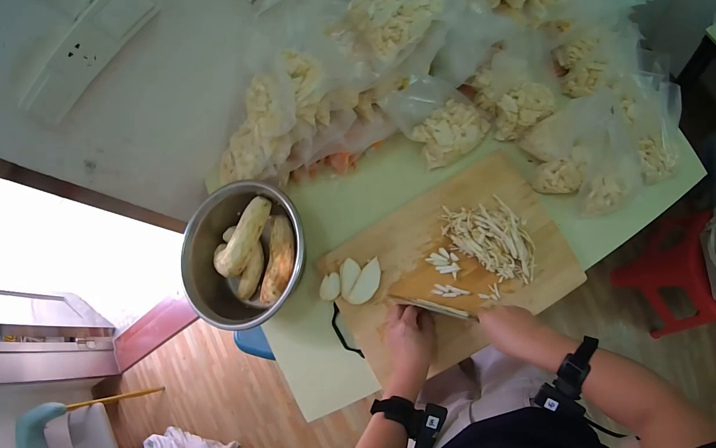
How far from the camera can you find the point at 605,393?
28.9 centimetres

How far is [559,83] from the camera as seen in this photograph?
0.571 meters

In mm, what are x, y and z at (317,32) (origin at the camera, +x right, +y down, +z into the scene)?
(-67, -331, 551)

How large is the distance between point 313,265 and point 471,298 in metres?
0.283

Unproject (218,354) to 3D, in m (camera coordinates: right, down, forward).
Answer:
(-0.613, 0.556, 1.406)

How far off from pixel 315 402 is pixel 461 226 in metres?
0.395

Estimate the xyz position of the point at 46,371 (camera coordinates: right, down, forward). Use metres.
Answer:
(-1.874, 0.786, 1.391)

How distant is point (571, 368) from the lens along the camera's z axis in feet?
1.104

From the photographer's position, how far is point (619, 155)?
0.451m

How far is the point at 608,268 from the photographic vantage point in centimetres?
100.0

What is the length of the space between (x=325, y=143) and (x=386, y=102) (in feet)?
0.426

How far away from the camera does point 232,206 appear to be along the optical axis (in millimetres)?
694

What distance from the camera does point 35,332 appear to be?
4.905ft

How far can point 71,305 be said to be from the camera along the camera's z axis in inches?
69.92

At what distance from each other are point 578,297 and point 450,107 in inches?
34.17

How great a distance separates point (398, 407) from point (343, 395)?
0.164 meters

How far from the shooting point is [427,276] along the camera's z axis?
0.569 m
